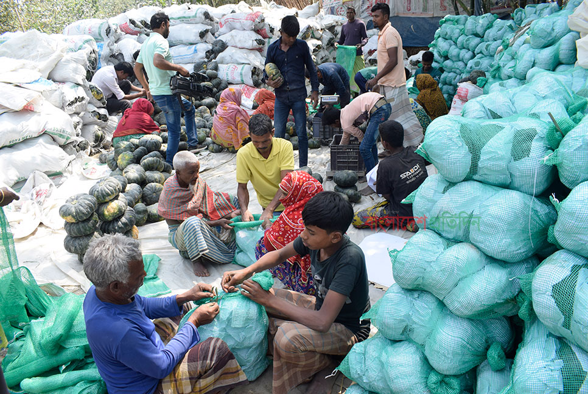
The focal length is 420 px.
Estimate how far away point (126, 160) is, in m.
5.711
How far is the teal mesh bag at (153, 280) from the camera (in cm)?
351.8
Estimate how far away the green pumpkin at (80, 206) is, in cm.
389.3
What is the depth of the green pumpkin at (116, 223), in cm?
419.1
